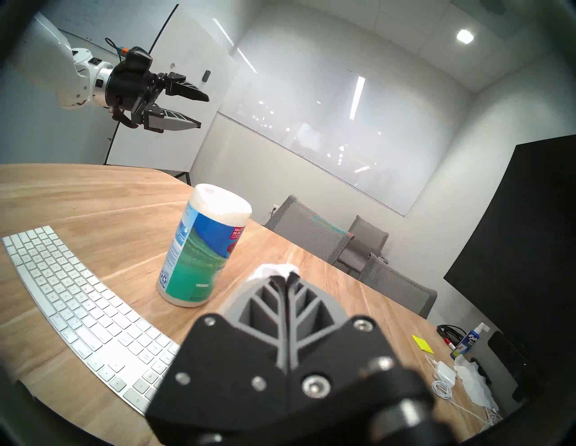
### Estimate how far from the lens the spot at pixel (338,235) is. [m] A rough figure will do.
About 1.13 m from the camera.

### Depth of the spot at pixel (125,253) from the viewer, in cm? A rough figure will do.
I'd say 42 cm.

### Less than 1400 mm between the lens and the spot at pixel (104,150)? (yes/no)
no

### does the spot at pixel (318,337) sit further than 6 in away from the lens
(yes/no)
no

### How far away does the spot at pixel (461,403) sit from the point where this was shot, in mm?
Its depth is about 458 mm.

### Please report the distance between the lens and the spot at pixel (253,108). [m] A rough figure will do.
I'd say 2.76 m.

